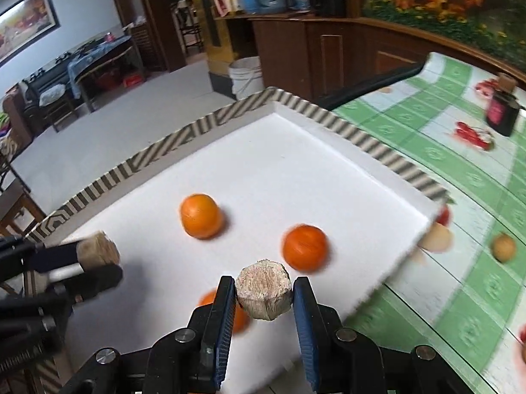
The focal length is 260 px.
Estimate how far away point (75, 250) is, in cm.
15.7
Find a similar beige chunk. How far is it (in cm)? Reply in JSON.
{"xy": [265, 294], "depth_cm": 11.1}
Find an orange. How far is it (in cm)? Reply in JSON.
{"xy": [305, 248], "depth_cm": 16.9}
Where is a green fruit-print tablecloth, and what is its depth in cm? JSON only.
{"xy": [471, 257], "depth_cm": 16.8}
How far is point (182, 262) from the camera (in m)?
0.201
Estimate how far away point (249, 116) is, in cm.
28.8
